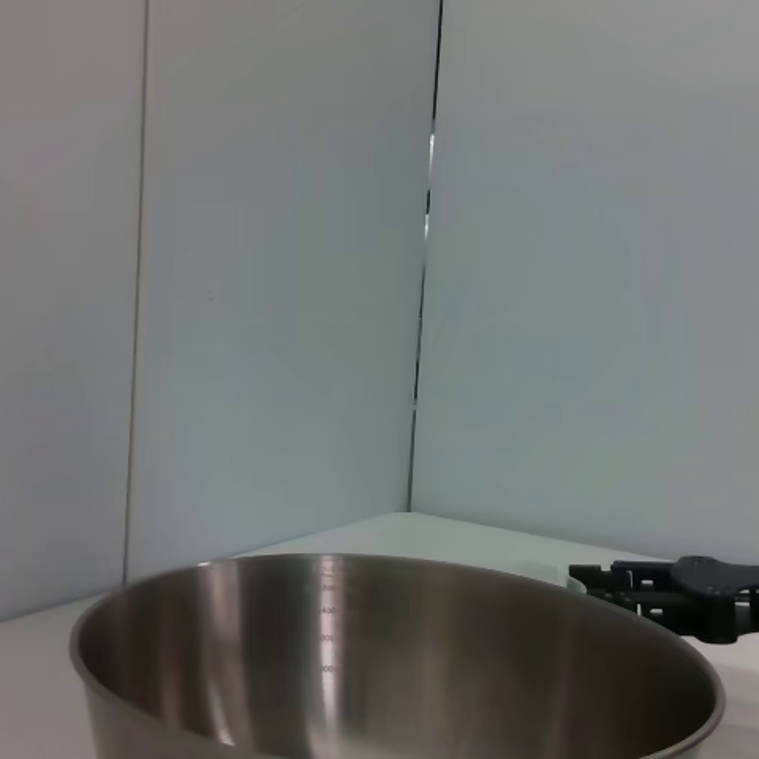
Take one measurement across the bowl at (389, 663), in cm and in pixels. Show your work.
Physical size ≈ 21.3 cm
Edge pixels: (70, 656), (701, 656)
Size in pixels = 701 − 70 = 631 px
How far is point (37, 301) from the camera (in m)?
0.597
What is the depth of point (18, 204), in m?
0.578
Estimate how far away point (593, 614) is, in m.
0.390
